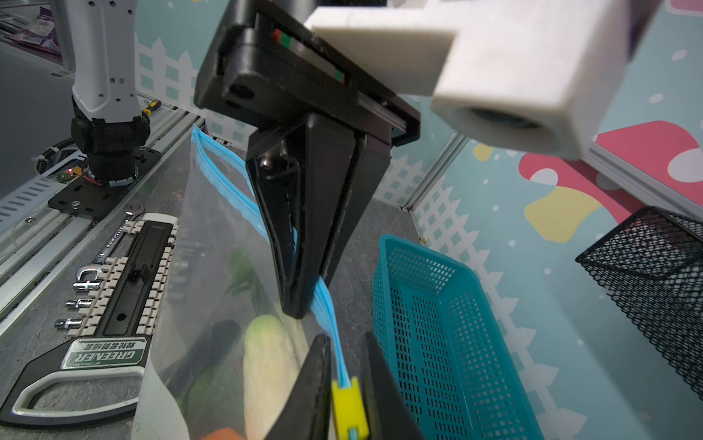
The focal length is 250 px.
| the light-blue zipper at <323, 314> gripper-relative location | 0.8 centimeters to the left / 0.1 centimeters up / 1.6 centimeters forward |
